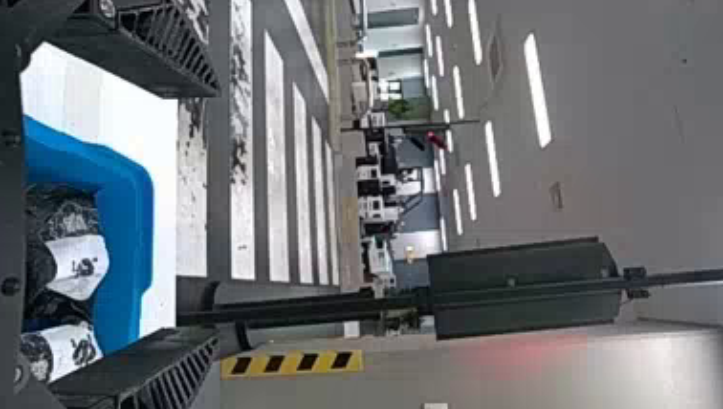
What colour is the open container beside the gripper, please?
Blue
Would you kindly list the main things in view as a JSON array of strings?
["gripper fingers", "open container", "black bags with white labels", "striped floor", "black stand", "ceiling lights", "desks", "hazard strip"]
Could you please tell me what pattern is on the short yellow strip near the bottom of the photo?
Black diagonal stripes
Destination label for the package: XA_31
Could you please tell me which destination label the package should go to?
The package should go to XA_31.
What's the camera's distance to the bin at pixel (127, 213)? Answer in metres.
~0.41m.
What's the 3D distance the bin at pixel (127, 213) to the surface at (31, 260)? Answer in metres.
~0.10m.
